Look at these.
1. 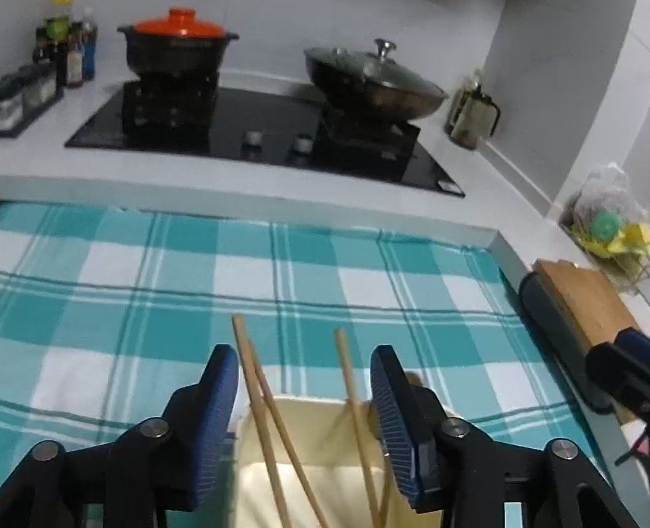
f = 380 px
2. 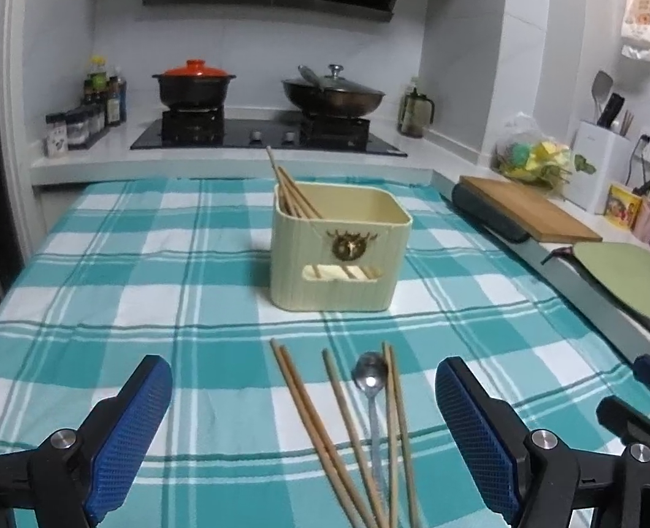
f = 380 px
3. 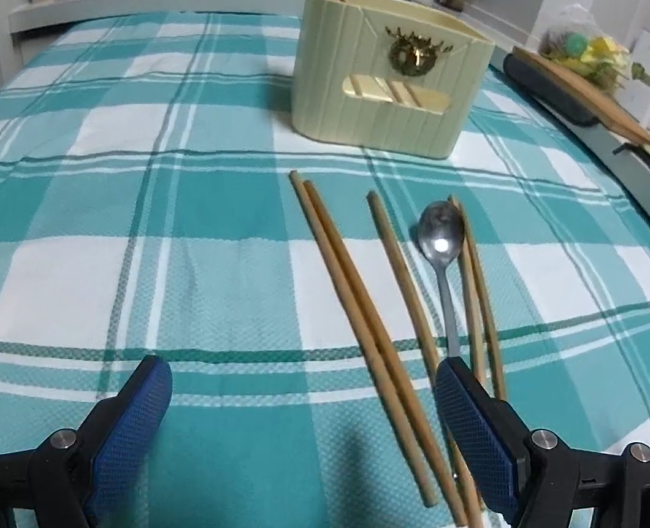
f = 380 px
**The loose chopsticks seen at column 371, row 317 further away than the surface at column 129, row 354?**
Yes

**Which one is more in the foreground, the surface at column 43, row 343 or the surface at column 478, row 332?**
surface at column 43, row 343

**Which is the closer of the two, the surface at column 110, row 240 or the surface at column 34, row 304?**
surface at column 34, row 304

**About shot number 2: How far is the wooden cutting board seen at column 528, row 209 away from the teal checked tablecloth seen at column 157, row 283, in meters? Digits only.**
0.709

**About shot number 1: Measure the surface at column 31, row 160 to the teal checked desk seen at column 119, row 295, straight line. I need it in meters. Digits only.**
0.310

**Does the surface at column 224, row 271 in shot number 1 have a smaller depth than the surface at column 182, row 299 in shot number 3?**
No

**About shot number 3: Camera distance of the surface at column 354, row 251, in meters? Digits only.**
0.233

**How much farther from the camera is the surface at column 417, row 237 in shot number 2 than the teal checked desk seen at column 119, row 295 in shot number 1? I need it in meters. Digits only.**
0.304

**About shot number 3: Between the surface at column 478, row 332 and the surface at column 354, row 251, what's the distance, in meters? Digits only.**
0.090

